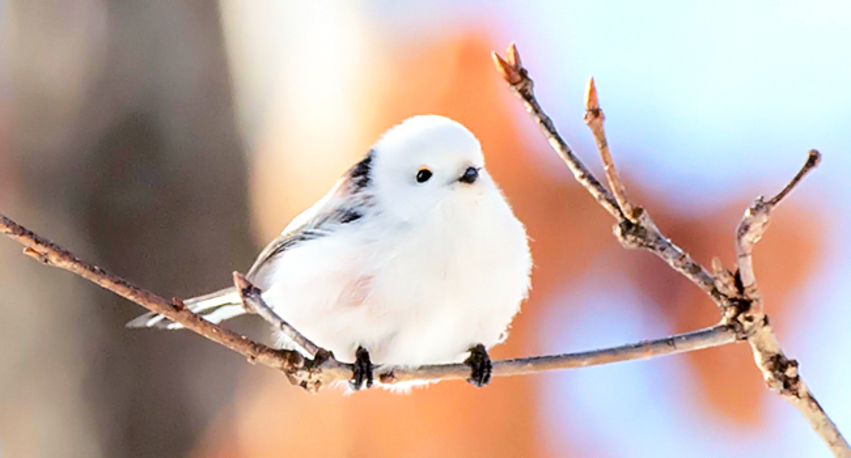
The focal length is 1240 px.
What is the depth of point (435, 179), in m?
0.284
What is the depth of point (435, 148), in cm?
28.0
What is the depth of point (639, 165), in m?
0.411
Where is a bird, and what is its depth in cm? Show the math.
Position in the image: (394, 261)
Endpoints: (127, 323), (512, 213)
Size in pixels = sqrt((512 - 127)^2 + (323 - 213)^2) = 400 px
True size: about 9.2 cm
Distance = focal length * true size / size in pixels = 1240 * 9.2 / 400 = 28.5 cm
